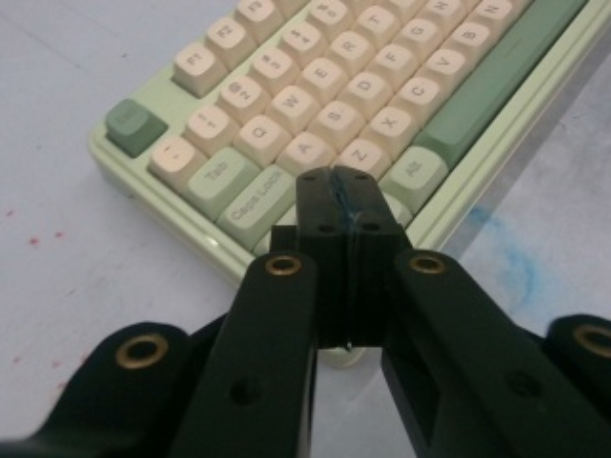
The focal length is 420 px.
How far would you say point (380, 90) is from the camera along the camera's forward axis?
164mm

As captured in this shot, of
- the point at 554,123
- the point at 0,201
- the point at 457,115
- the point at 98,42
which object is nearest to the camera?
the point at 457,115

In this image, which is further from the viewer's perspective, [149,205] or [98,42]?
[98,42]

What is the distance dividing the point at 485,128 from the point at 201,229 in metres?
0.117

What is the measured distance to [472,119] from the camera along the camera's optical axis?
0.507ft

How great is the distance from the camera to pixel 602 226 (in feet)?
0.521

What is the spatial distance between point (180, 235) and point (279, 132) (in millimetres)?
58

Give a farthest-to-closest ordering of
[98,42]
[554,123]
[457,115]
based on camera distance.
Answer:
[98,42], [554,123], [457,115]

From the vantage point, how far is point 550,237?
160mm

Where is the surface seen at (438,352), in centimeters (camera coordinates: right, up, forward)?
(2.0, -1.8, 6.1)

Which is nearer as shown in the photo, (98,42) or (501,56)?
(501,56)

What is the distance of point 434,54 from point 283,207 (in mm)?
91

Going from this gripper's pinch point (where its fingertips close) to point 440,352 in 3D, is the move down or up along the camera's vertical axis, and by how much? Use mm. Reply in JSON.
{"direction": "down", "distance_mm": 23}

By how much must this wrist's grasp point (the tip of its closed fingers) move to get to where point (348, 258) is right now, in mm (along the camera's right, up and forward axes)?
(3, -11, -21)

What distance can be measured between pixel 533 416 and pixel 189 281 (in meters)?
0.145

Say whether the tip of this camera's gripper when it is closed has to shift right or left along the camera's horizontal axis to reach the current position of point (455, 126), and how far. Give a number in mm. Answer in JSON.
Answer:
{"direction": "right", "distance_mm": 50}

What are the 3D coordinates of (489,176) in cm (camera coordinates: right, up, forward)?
(7.2, 2.1, 16.1)

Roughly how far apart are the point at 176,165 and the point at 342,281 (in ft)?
0.312

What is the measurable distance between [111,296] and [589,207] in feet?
0.648

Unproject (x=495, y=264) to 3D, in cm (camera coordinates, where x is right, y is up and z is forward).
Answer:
(7.3, -1.4, 15.8)

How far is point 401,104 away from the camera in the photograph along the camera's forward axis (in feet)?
0.533

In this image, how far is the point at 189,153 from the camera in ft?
0.517

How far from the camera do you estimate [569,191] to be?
0.167m

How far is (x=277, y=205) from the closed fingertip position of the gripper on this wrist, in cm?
4.4

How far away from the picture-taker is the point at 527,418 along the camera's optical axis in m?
0.047

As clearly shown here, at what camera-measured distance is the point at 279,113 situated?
165 mm

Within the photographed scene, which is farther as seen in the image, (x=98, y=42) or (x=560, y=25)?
(x=98, y=42)
